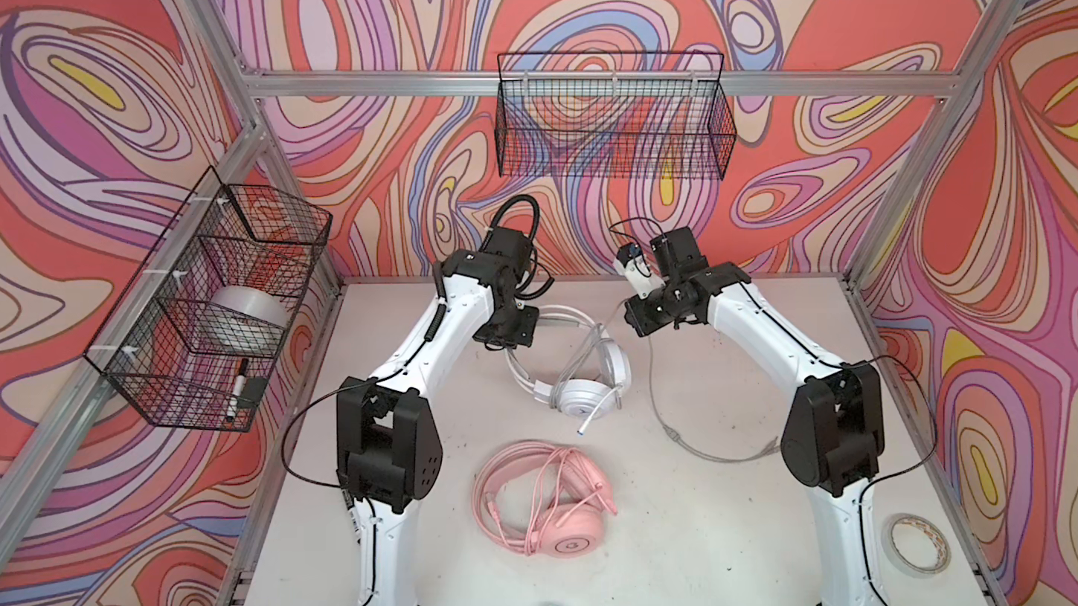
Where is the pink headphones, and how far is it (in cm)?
(582, 500), 77.6 cm
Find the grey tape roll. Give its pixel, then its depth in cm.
(245, 318), 71.2 cm
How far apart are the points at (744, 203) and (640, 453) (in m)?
0.577
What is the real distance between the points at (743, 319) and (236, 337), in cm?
67.0
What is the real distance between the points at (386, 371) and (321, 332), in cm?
72.8
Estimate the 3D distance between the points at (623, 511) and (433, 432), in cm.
44.6
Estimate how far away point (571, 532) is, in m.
0.785
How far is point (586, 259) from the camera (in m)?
1.258
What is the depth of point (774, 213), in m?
1.172
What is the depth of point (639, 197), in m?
1.138
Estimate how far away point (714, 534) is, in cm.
87.3
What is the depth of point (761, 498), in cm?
90.6
